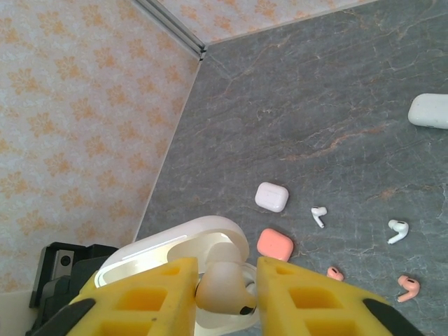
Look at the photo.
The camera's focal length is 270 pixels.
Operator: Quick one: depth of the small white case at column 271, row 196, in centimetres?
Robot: 46.5 centimetres.
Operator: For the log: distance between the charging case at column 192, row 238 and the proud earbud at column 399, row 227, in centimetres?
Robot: 32.8 centimetres.
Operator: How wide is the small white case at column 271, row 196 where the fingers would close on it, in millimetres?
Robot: 55 millimetres.
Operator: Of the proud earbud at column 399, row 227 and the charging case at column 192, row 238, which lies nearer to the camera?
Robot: The charging case.
